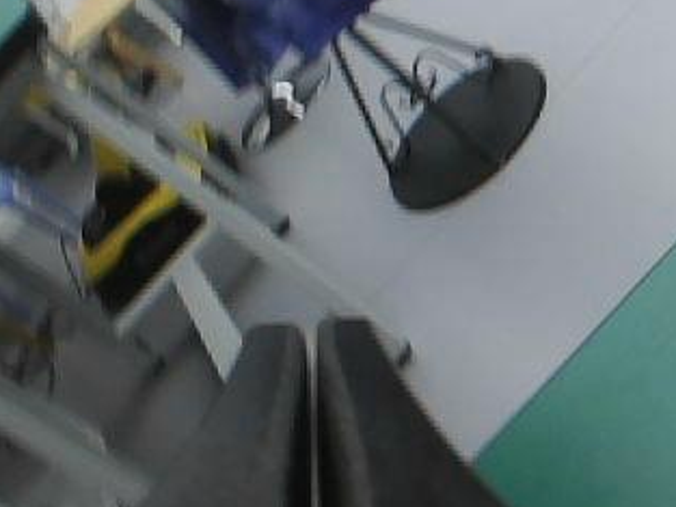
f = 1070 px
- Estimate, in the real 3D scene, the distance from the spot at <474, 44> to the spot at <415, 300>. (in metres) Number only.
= 0.83
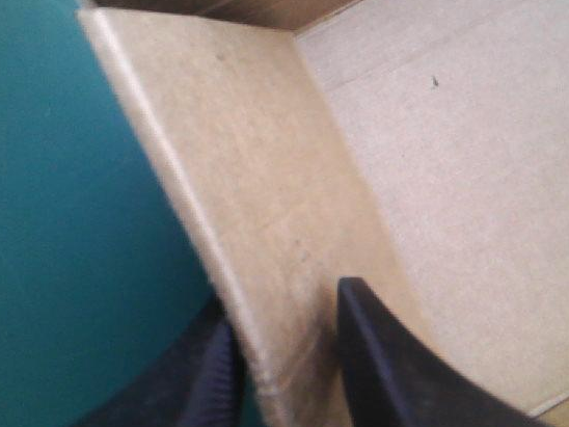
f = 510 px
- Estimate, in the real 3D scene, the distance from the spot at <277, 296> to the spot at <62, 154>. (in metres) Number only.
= 0.12
